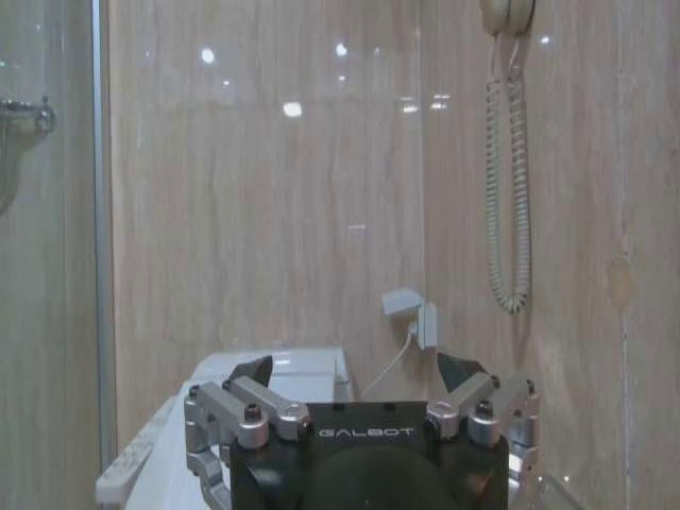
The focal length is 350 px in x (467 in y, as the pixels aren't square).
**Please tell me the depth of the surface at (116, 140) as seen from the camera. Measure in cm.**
It's roughly 98.6 cm from the lens.

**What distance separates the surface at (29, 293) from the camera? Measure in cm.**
The surface at (29, 293) sits about 81.7 cm away.

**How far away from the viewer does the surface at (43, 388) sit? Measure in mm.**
Estimated at 844 mm.

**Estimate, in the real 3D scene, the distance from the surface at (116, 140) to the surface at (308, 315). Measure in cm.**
It comes to 66.9 cm.

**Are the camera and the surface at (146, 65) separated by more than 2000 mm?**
no

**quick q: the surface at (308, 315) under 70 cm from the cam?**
no

